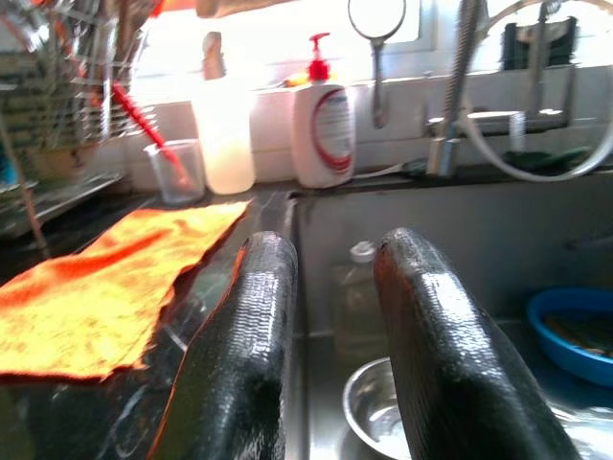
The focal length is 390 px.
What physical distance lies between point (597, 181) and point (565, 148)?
0.193 feet

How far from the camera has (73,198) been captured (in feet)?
1.386

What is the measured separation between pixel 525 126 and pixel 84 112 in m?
0.507

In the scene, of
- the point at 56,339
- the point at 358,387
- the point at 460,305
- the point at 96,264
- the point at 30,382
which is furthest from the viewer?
the point at 358,387

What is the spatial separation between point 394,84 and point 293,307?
501 mm

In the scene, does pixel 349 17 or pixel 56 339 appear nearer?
pixel 56 339

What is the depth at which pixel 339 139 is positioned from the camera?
0.485 meters

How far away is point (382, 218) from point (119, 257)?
0.318 meters

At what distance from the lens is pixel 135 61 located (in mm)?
424

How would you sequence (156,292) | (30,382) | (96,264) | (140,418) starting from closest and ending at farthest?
(140,418) → (30,382) → (156,292) → (96,264)

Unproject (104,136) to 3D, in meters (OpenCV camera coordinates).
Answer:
(-0.213, -0.096, 0.394)

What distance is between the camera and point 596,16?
464mm

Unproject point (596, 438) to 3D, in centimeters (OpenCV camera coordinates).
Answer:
(28.5, 20.8, 37.3)

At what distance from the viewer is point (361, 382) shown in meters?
0.449

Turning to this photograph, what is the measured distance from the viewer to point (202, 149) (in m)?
0.497

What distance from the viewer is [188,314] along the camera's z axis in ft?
0.780

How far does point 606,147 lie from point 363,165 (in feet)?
1.025

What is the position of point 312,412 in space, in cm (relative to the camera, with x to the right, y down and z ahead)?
(0.4, 20.6, 42.4)

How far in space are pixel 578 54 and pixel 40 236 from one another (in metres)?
0.679

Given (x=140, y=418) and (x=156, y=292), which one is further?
(x=156, y=292)

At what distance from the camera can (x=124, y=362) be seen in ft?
0.624

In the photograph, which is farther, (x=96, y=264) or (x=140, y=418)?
(x=96, y=264)

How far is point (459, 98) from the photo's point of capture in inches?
13.05
